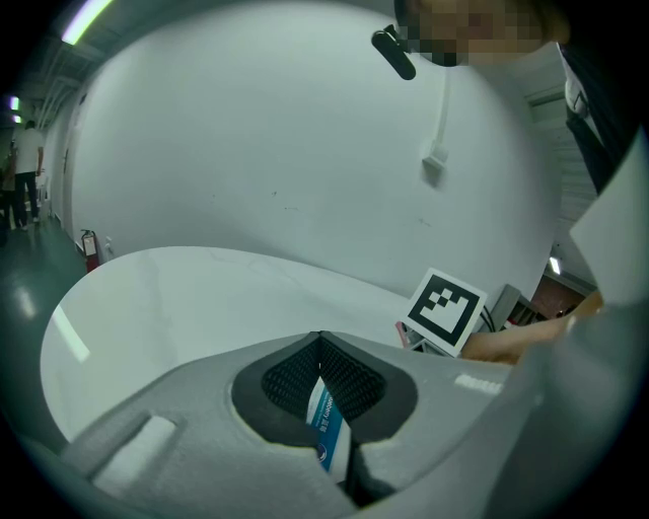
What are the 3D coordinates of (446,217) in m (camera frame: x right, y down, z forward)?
(0.543, -0.176, 0.559)

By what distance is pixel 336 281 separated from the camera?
0.536 metres

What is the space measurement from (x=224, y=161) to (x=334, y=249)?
544 mm

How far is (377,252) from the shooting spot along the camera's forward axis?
595mm

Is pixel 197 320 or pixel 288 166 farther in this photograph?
pixel 288 166

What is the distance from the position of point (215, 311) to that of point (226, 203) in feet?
1.478

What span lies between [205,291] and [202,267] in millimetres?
104

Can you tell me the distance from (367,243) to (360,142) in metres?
0.380

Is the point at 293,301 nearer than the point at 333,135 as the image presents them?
Yes

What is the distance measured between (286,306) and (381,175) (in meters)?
0.536

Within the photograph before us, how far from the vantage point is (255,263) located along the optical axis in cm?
45.3

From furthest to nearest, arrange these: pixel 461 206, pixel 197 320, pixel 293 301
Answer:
pixel 461 206, pixel 293 301, pixel 197 320

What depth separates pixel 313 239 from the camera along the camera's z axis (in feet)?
1.867

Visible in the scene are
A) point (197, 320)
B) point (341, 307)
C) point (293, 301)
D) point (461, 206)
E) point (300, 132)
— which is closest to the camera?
point (197, 320)

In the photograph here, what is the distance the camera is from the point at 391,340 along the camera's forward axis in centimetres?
32.8

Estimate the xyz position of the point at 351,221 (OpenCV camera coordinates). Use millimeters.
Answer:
(104, -132, 554)

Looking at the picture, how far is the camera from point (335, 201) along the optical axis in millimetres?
530

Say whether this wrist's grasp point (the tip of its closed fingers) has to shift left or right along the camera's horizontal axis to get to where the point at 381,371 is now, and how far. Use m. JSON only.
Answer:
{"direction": "right", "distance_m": 0.018}

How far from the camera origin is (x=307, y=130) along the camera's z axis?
0.450 metres

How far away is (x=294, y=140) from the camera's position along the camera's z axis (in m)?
0.460

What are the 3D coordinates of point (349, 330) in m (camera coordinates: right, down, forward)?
(0.057, 0.163, 0.316)

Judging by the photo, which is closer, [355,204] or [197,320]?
[197,320]

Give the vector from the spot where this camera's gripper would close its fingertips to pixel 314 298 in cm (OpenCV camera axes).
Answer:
(-3.0, 5.5, 28.3)

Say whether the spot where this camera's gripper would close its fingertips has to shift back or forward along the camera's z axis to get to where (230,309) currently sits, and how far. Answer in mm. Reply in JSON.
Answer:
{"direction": "forward", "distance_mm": 143}

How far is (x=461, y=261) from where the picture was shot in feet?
2.061

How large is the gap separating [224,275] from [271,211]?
29.1cm

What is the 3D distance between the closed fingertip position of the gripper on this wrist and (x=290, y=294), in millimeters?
281
